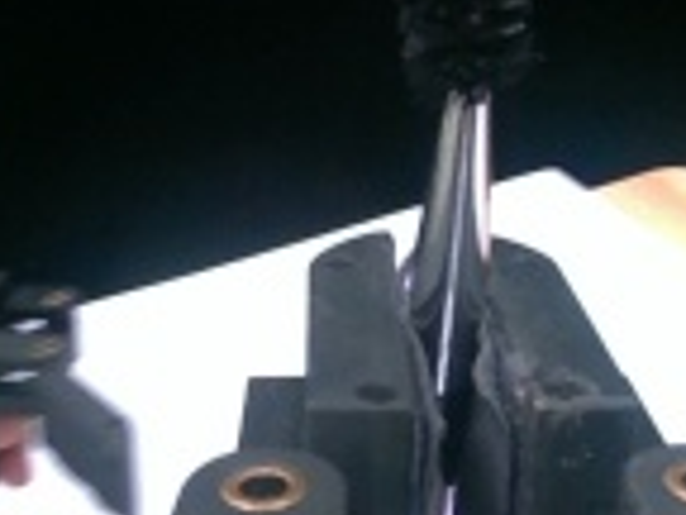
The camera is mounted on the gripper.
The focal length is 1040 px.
The stem at pixel (440, 221): more than 1.6in from the lens or not? yes
The spot at (507, 30): more than 7in from the lens or not? no
The spot at (21, 193): more than 90in from the lens or not? no
The spot at (235, 174): more than 84in from the lens or not? no
The spot at (269, 50): more than 20in from the lens or not? yes
The spot at (154, 188): more than 30in from the lens or not? yes
Give me the depth of the spot at (111, 240). About 46.3in.
how far is the spot at (264, 50) from the stem at pixel (440, 221) in real life About 43.4in apart.
